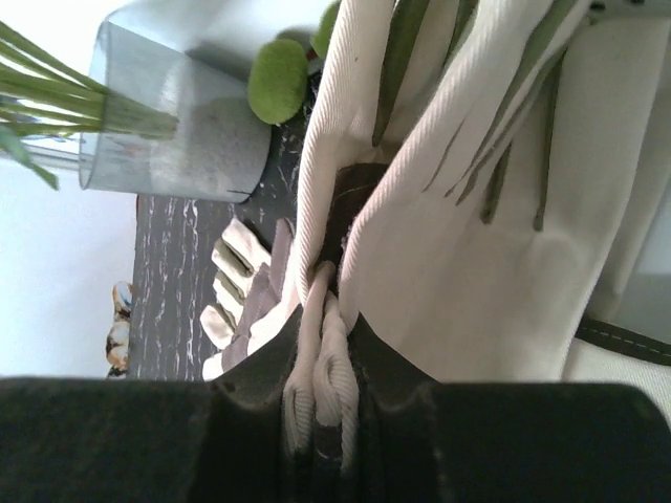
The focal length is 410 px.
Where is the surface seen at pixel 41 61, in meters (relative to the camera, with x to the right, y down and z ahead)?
(-0.214, -0.141, 0.295)

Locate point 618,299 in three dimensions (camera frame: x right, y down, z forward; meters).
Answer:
(0.125, 0.019, 0.180)

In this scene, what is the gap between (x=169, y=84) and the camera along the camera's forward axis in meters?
0.382

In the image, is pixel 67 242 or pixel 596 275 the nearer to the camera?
pixel 596 275

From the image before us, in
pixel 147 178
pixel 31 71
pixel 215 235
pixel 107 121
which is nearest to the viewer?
pixel 31 71

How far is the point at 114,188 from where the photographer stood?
0.407 m

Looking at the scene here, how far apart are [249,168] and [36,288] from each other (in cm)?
69.3

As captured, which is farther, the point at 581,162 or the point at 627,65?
the point at 581,162

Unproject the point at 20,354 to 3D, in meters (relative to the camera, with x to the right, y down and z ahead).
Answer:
(-0.650, 0.203, 0.837)

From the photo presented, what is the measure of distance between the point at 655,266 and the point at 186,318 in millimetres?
589

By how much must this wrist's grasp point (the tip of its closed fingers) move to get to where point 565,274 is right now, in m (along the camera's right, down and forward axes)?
(0.113, -0.011, 0.047)

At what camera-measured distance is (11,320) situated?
2.713 feet

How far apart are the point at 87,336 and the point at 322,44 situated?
0.865 meters

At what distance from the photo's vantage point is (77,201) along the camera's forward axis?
2.961 ft

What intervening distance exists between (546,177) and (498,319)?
0.256 feet

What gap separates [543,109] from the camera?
193mm

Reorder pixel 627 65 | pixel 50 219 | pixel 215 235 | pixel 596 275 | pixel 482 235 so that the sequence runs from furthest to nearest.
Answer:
pixel 50 219 > pixel 215 235 > pixel 482 235 > pixel 596 275 > pixel 627 65

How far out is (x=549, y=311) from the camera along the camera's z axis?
0.639 feet

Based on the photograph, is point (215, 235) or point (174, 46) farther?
point (215, 235)

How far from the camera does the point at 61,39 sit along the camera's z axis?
414mm

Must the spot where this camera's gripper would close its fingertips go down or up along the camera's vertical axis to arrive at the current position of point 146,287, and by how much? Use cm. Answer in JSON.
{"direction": "down", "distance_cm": 4.4}

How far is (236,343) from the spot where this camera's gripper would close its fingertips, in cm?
31.0

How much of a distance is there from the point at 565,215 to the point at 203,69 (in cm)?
36.6

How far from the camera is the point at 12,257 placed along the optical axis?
82.8cm

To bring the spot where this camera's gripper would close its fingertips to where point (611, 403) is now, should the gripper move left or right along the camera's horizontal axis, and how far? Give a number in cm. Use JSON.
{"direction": "right", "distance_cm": 2.4}

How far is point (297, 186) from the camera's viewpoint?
402 mm

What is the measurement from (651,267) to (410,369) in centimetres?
14.5
